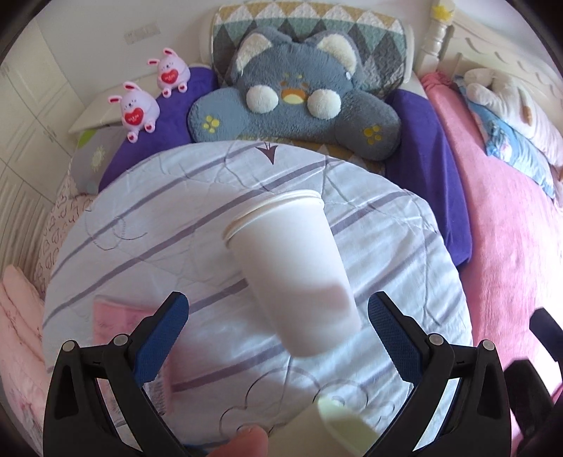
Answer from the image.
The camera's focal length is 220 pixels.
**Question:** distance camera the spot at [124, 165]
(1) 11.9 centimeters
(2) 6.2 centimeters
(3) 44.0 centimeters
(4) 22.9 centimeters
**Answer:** 3

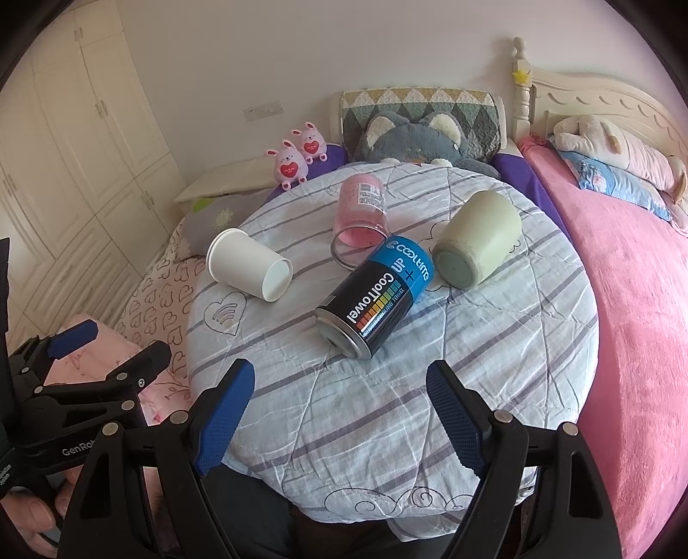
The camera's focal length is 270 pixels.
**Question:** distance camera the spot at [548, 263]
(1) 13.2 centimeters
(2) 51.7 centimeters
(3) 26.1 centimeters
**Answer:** 3

